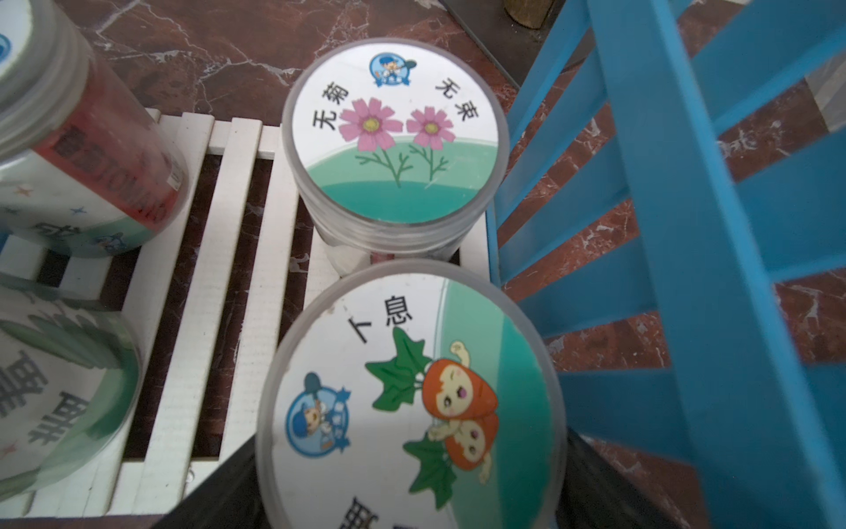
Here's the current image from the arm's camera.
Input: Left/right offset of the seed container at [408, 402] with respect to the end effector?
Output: Left: 0.2 cm.
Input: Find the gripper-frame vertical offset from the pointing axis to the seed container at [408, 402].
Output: Up: 2.1 cm.
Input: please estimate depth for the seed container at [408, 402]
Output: ~8.0 cm.
